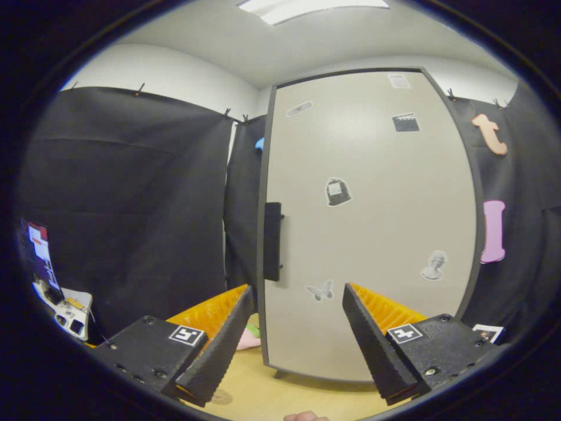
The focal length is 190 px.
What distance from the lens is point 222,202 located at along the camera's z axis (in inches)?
44.90

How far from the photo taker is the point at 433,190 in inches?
8.04

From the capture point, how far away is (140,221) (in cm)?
81.0

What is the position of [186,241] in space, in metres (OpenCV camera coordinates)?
(-0.521, 0.191, 0.933)

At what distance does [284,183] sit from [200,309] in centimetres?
27.8

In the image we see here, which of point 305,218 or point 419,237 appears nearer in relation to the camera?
point 419,237

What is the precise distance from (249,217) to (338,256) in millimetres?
831

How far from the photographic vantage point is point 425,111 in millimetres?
209

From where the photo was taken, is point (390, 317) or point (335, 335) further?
point (335, 335)

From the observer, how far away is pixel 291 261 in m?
0.311

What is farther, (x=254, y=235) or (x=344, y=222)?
(x=254, y=235)

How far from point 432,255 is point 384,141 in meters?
0.212

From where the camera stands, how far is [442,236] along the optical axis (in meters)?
0.190

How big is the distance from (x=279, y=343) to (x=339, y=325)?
0.149 m

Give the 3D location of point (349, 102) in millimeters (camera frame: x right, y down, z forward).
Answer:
(128, -238, 288)

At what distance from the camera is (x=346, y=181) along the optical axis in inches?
10.95

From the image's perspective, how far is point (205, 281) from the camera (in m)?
0.982

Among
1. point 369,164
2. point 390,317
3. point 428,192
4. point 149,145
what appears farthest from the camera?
point 149,145

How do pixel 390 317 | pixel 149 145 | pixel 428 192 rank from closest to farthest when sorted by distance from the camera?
pixel 390 317 < pixel 428 192 < pixel 149 145

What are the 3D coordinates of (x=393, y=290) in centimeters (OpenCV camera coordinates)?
(16.6, 13.5, 21.7)

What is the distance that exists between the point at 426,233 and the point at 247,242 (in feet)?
3.098

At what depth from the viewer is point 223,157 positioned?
115.7 cm

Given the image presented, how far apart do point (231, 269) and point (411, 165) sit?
1120mm
